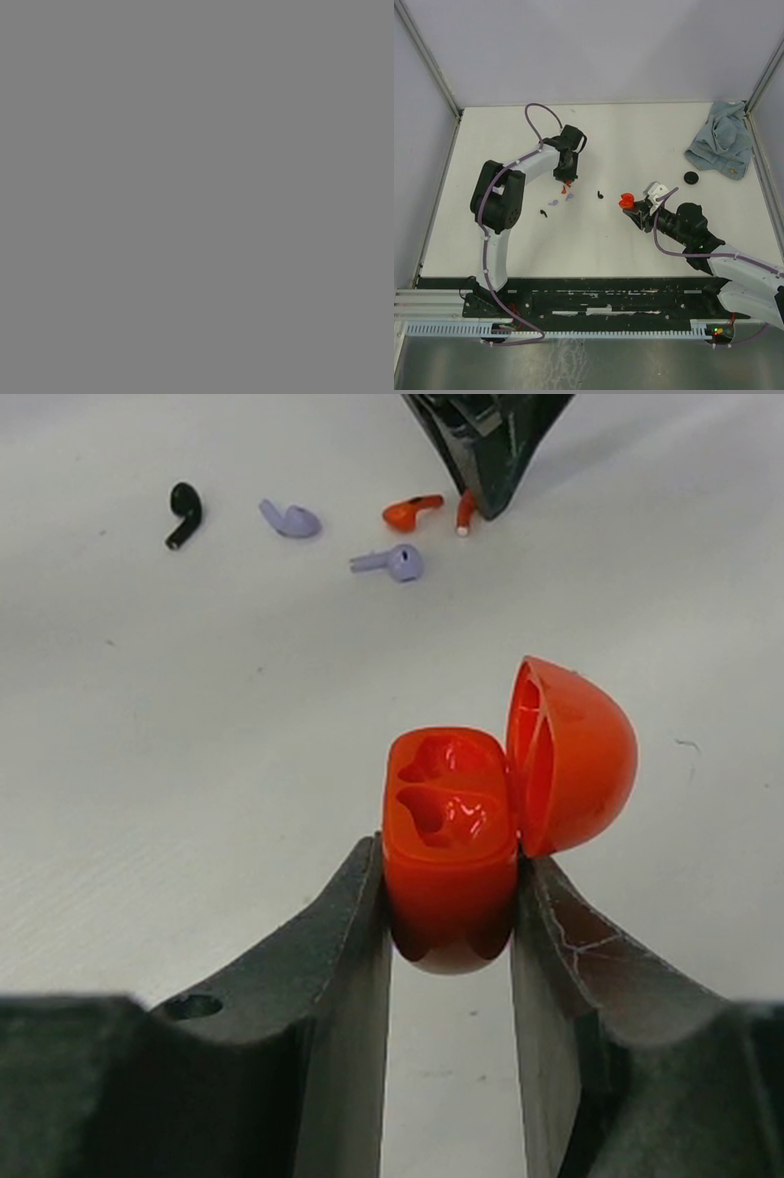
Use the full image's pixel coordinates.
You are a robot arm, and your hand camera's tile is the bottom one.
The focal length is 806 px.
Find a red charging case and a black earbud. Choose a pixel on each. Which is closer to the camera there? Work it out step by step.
Red charging case: at (449, 845), depth ~ 12.2 cm
Black earbud: at (186, 508), depth ~ 37.4 cm
Depths: 12.2 < 37.4
Answer: red charging case
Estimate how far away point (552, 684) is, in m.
0.123
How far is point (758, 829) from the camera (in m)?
0.302
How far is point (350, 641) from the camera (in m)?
0.343
